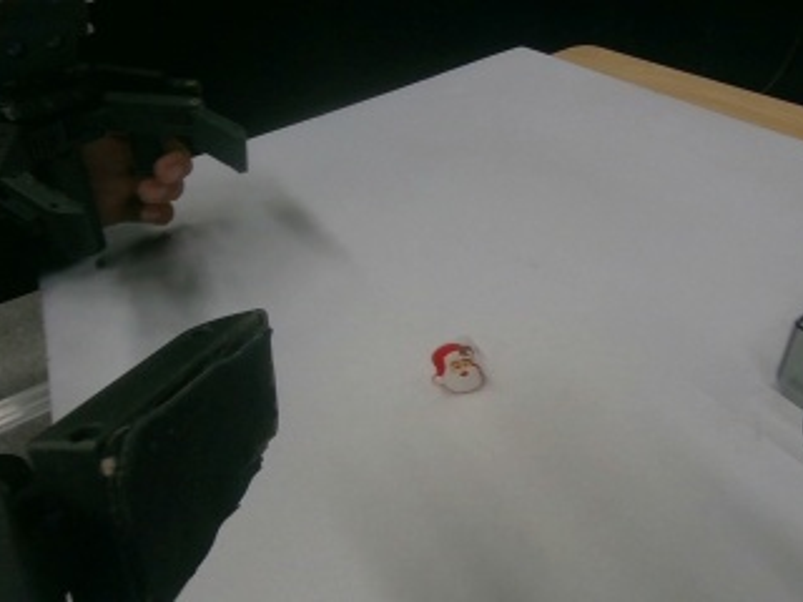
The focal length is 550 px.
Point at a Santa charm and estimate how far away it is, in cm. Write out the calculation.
Location: (460, 374)
Edge pixels: (435, 368), (480, 368)
Size in pixels = 480 - 435 = 45 px
Physical size ≈ 2.1 cm
Distance from the camera = focal length · physical size / size in pixels = 550 · 2.1 / 45 = 25.7 cm
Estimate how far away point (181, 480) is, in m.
0.063
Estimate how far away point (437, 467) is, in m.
0.232
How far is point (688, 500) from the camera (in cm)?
21.1
